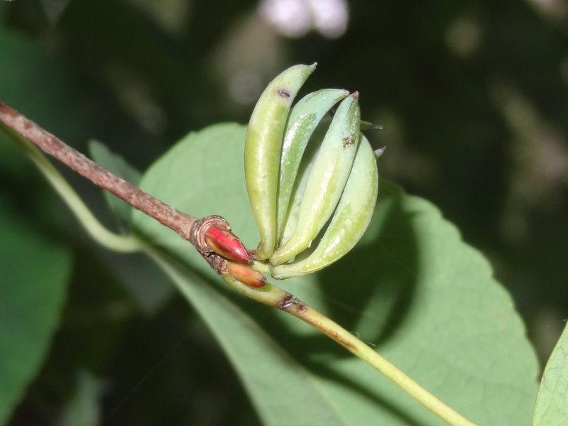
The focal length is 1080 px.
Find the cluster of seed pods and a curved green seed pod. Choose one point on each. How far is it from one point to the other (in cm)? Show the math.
Cluster of seed pods: pixel (308, 175), depth ≈ 9.9 cm
Curved green seed pod: pixel (270, 150), depth ≈ 9.1 cm
Gap across the image ≈ 0.4 cm
Depth gap = 9.9 − 9.1 = 0.8 cm
Total distance = √(gap across the image² + depth gap²) = √(0.4² + 0.8²) = 0.9 cm
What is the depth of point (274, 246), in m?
0.094
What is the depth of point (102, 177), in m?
0.099
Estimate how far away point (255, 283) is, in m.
0.093
